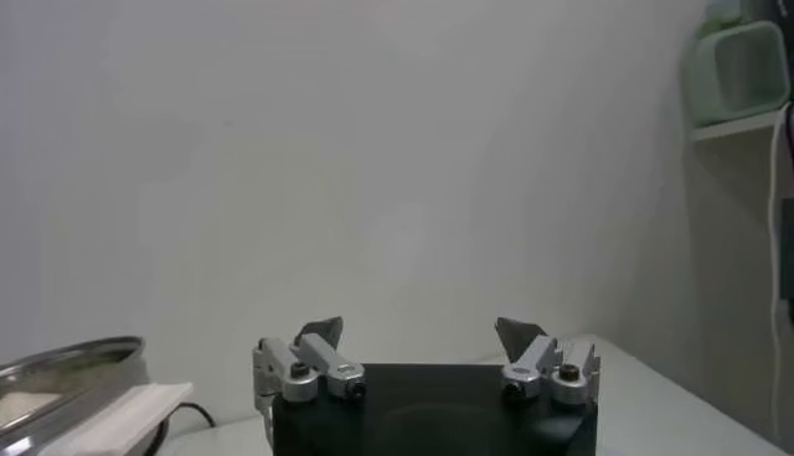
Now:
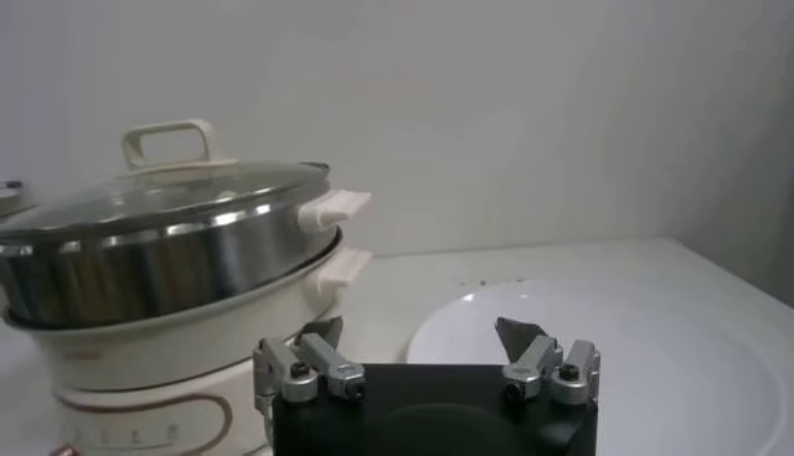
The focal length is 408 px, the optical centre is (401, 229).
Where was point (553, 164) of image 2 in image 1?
[459, 273]
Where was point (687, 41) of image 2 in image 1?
[561, 138]
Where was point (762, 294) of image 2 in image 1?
[701, 404]
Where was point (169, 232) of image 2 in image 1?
out of view
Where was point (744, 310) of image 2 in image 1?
[690, 434]
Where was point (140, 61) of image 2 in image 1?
out of view
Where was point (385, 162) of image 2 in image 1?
[272, 297]
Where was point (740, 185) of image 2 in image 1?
[647, 268]
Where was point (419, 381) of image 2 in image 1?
on the gripper
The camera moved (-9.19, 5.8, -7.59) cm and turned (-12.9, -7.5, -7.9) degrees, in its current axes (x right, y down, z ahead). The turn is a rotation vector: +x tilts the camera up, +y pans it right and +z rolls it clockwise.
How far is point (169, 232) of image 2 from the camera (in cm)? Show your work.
In image 1: out of view, so can't triangulate
Depth by eye: about 27.6 cm
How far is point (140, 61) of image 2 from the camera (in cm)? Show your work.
In image 1: out of view, so can't triangulate
Depth by eye: about 75.6 cm
